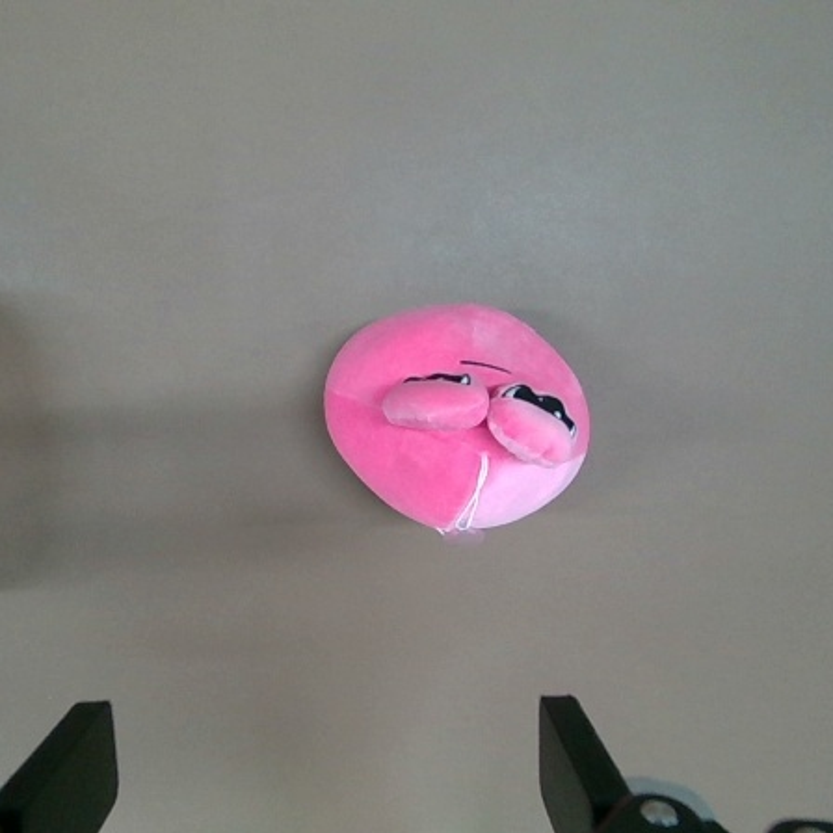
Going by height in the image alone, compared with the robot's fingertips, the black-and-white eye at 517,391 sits higher.
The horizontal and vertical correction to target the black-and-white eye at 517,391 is 3.9 in to the right and 2.5 in up.
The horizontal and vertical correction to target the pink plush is 2.3 in to the right and 2.0 in up.
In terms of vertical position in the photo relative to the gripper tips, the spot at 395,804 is further down.
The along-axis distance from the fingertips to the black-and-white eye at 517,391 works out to 10.8 in.
